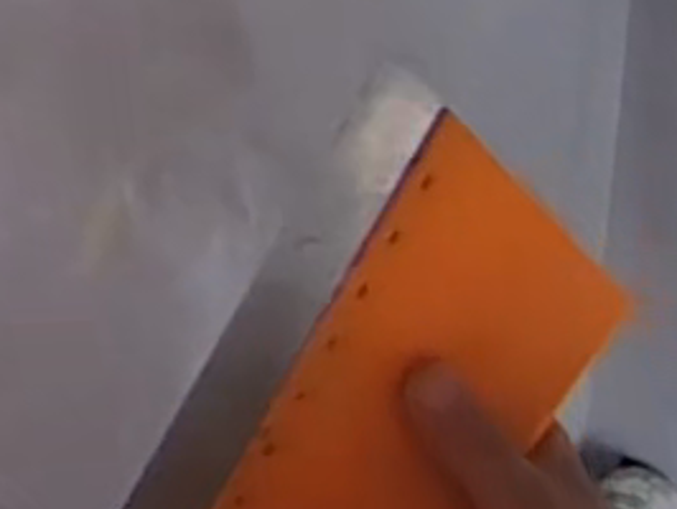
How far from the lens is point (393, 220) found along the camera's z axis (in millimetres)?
431

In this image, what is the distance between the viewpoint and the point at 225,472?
0.439m

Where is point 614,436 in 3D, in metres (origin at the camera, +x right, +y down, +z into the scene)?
(0.275, 0.181, 1.490)

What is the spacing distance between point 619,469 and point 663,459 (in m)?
0.075

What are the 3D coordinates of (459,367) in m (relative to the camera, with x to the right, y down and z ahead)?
(0.036, 0.034, 0.455)

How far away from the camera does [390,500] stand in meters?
0.457

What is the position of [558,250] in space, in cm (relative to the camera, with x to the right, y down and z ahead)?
(6.7, -0.1, 45.9)

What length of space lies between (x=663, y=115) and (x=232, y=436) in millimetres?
621

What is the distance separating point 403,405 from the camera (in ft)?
1.486

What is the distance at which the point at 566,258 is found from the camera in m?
0.462

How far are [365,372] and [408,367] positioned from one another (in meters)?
0.014

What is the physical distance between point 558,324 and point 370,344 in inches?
2.51

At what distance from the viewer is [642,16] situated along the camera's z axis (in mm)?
940

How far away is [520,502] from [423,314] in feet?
0.224

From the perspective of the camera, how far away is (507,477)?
45.7 cm

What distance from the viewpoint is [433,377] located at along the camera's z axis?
0.451 metres

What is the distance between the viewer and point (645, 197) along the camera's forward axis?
106.3 cm

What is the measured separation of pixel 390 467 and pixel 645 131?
2.003 ft
